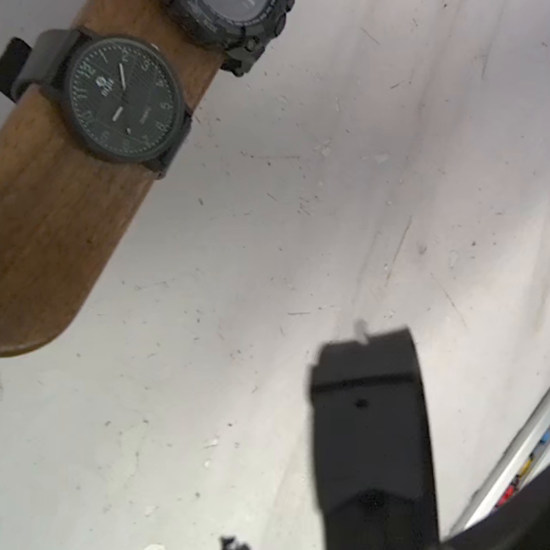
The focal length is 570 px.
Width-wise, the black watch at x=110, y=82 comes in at 38 millimeters.
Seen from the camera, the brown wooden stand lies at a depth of 186 millimeters.
